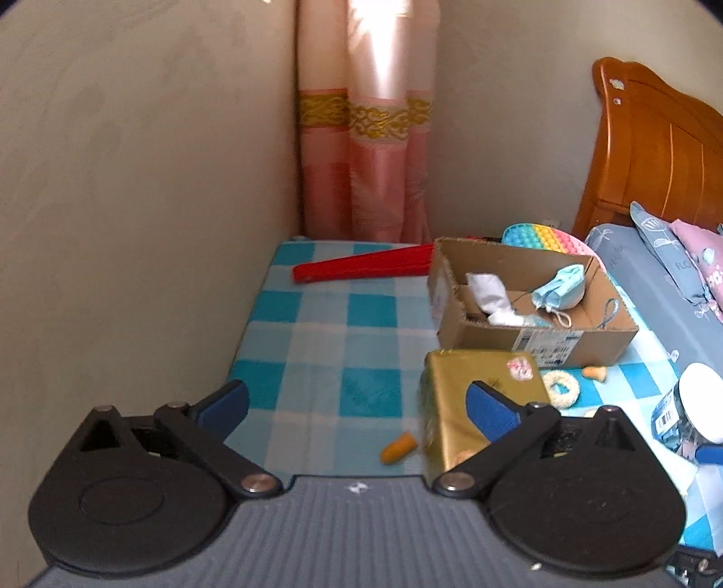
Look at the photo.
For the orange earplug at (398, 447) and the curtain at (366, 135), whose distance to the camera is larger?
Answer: The curtain
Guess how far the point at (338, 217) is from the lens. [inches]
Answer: 24.2 in
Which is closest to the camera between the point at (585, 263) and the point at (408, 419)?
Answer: The point at (408, 419)
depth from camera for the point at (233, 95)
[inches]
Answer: 10.2 in
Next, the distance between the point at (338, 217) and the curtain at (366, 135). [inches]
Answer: 7.3 in
